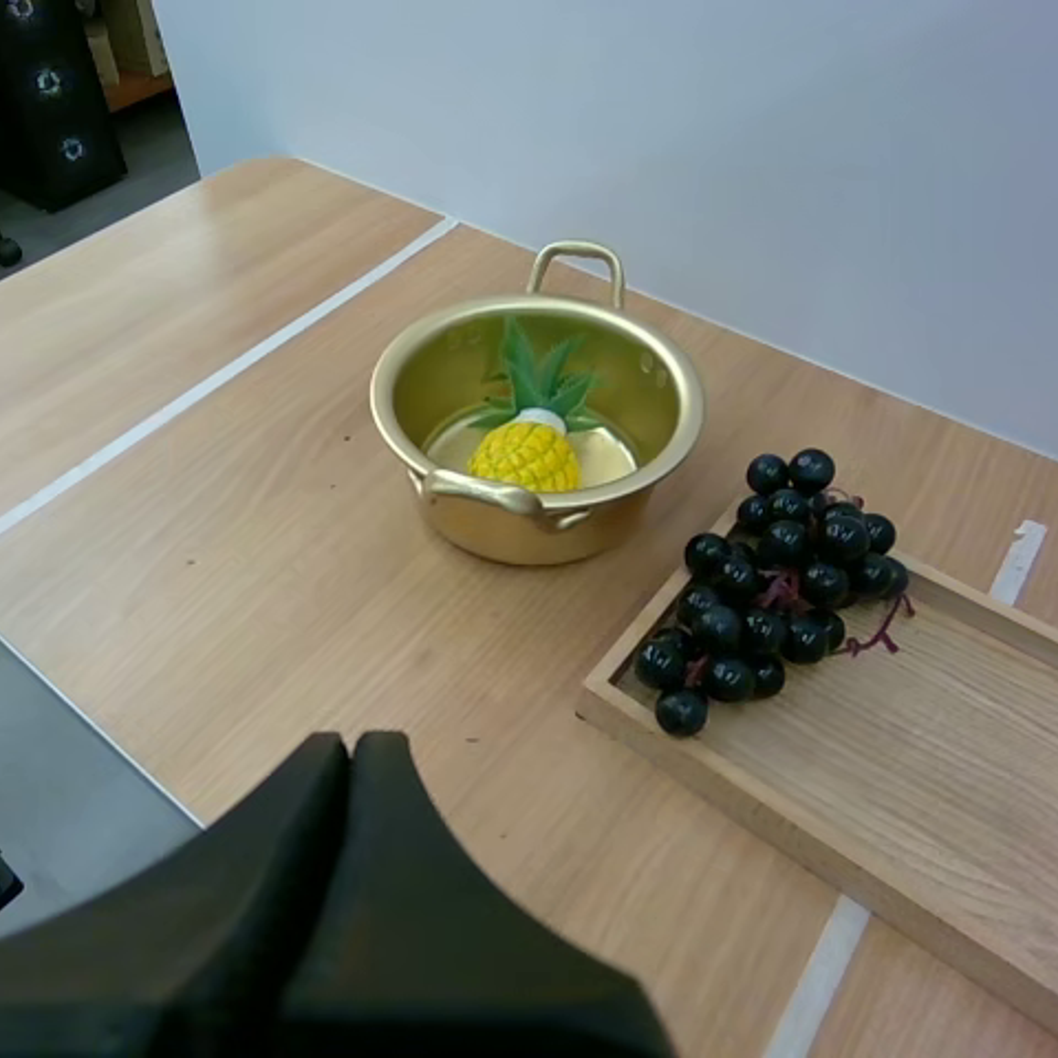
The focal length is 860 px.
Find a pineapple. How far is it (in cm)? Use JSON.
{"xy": [527, 452], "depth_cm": 41.5}
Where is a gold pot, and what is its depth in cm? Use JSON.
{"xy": [611, 514], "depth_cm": 41.0}
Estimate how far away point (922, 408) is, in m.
0.52
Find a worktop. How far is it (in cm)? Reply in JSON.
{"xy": [184, 441], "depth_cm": 51.1}
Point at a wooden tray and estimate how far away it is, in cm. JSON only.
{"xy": [975, 772], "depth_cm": 35.4}
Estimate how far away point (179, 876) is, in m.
0.07
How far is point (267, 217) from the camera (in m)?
0.69
